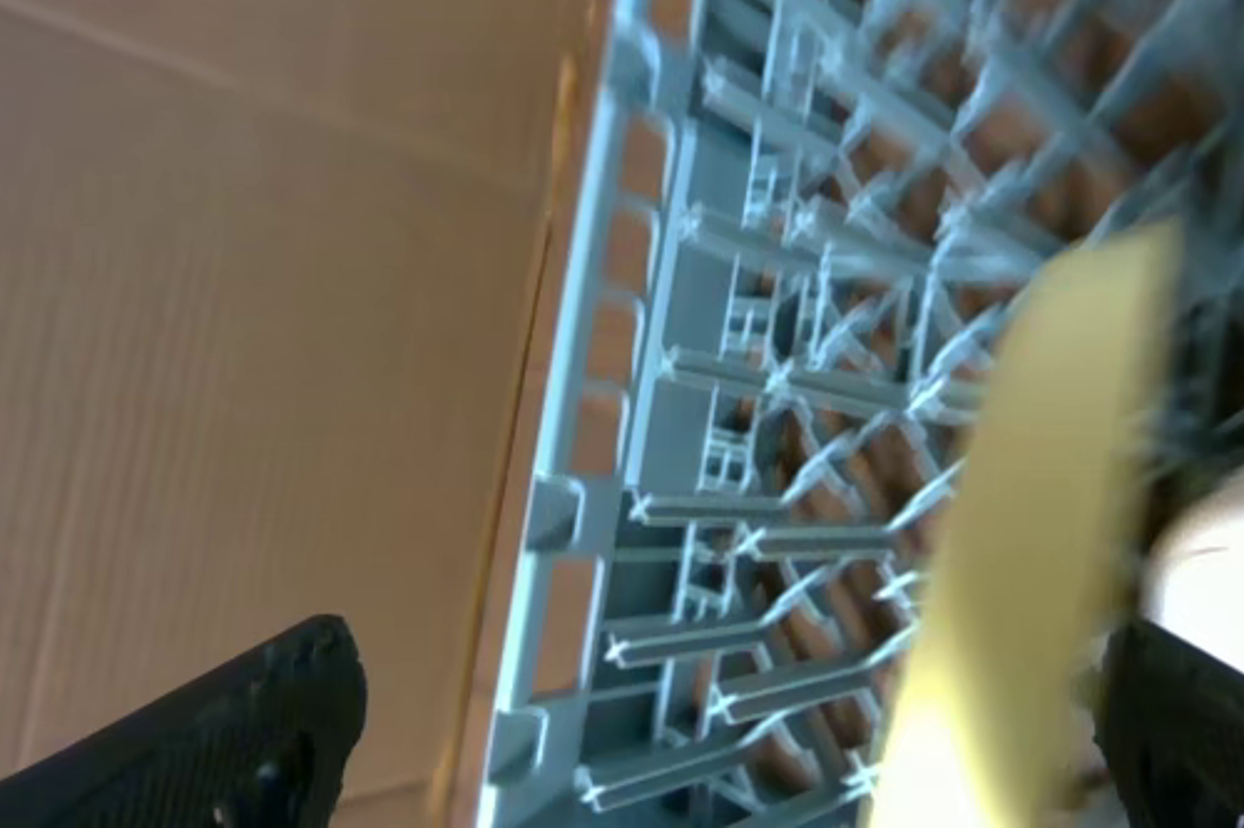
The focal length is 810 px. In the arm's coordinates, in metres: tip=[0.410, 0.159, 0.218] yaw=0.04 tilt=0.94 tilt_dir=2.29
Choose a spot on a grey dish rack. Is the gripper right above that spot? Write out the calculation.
Grey dish rack: pixel (792, 279)
Where the gripper would land: (1149, 606)
Gap right in the image ≈ -0.132 m
Gap up in the image ≈ 0.136 m
Image right, in the arm's axes = (cos(yaw), sin(yaw)) = (cos(0.04), sin(0.04)) = (0.999, 0.040)
Image up, in the arm's axes = (-sin(yaw), cos(yaw)) = (-0.040, 0.999)
Move = gap right · image right + gap up · image up = -0.132 · (0.999, 0.040) + 0.136 · (-0.040, 0.999) = (-0.137, 0.131) m
New position = tip + move = (0.410, 0.159) + (-0.137, 0.131) = (0.273, 0.290) m
Length of the move = √((-0.137)² + 0.131²) = 0.190 m
Lined up (within 0.02 m)? 0.190 ≥ 0.02, so no
